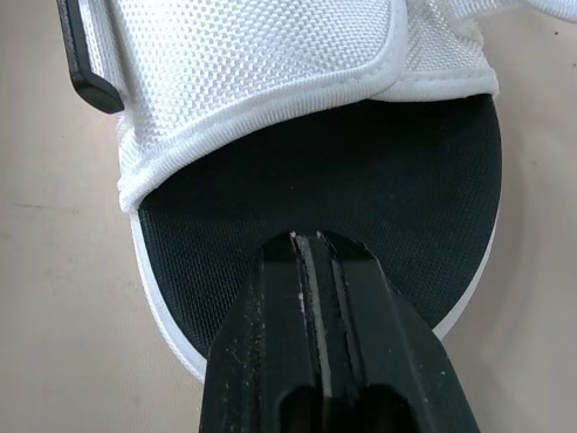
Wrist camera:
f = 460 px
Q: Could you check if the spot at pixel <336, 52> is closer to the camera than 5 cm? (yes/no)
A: No
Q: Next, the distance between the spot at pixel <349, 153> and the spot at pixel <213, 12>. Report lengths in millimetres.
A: 47
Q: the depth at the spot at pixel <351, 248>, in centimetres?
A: 8
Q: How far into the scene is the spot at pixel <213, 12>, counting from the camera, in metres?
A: 0.09
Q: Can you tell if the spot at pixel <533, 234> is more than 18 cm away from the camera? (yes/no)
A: No
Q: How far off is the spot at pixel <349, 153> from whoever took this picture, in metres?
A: 0.11
